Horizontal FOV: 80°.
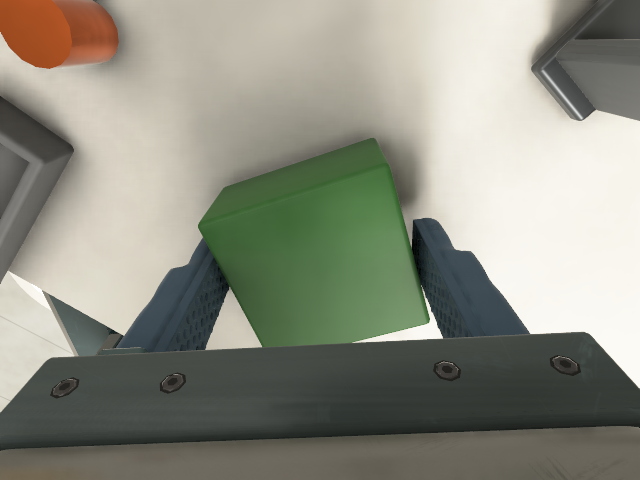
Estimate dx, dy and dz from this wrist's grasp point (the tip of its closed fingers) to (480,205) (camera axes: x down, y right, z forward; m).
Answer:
(-0.018, 0.073, 0.010)

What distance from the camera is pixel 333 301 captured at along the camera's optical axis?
0.481 ft

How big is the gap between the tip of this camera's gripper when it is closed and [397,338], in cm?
8.3

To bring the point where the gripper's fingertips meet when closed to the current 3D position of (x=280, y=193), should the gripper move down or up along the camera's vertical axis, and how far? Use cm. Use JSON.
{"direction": "up", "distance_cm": 1.8}

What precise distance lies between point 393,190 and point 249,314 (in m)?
0.074

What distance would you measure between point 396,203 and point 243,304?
7.0cm

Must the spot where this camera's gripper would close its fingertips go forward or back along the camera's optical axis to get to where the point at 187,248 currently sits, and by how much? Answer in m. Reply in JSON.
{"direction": "forward", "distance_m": 0.022}

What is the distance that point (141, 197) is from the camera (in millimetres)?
174

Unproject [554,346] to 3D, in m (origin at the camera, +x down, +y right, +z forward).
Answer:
(0.020, 0.044, 0.071)

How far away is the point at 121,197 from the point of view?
17.4 centimetres

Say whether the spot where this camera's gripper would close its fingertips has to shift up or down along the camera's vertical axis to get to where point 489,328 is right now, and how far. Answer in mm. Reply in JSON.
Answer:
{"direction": "down", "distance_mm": 20}

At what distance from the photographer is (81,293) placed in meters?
0.200

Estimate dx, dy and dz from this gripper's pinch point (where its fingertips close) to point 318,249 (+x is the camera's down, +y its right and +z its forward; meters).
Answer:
(0.001, -0.001, -0.028)

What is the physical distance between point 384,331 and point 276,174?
78 millimetres

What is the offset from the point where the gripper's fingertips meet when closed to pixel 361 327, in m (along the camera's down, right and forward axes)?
(0.033, 0.016, -0.011)

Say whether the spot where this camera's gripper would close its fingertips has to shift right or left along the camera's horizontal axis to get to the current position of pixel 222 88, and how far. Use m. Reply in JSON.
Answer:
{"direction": "left", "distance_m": 0.040}

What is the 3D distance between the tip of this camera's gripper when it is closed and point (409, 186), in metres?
0.048

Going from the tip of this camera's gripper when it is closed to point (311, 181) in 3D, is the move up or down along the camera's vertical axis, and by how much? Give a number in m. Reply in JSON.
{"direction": "up", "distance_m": 0.023}

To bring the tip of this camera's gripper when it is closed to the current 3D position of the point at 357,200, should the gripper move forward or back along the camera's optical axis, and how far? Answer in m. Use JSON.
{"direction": "back", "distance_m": 0.037}

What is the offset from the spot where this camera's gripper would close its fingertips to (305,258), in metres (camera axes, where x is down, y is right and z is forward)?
(0.004, -0.006, -0.026)
